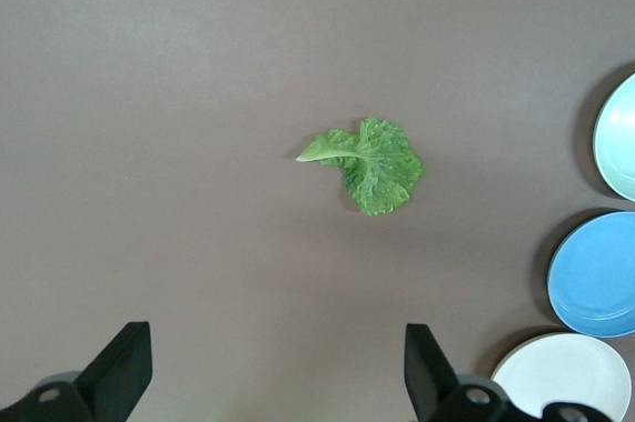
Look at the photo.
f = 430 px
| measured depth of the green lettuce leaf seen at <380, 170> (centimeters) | 58.7 |
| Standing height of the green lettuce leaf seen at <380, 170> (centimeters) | 2.3 |
